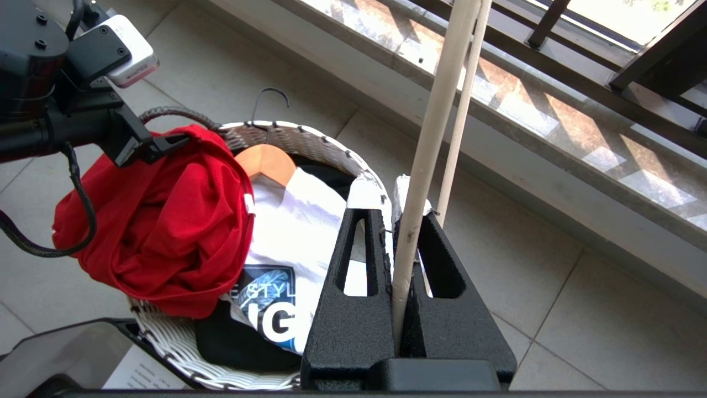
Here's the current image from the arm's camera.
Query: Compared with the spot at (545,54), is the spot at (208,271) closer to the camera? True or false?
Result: True.
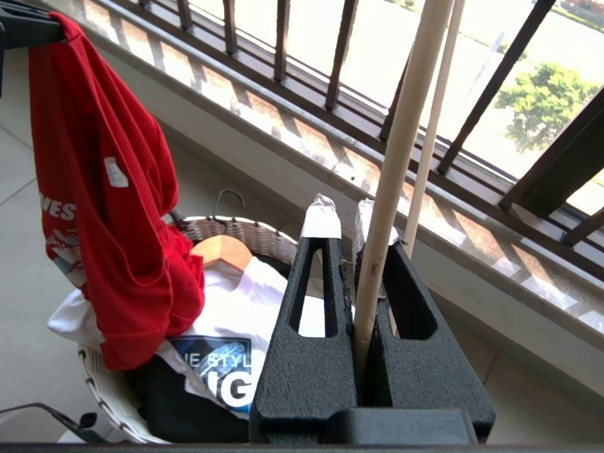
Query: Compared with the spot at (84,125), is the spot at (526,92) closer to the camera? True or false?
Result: False.
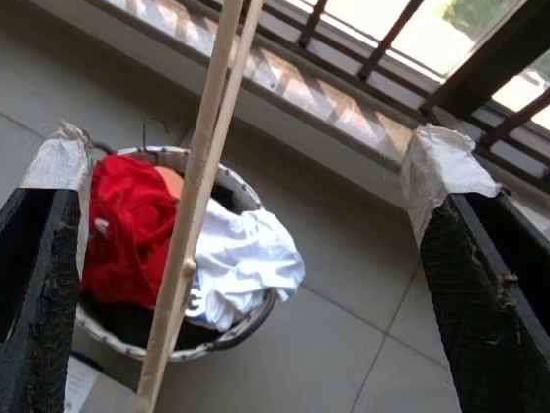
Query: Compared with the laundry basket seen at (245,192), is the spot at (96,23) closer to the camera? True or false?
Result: False.
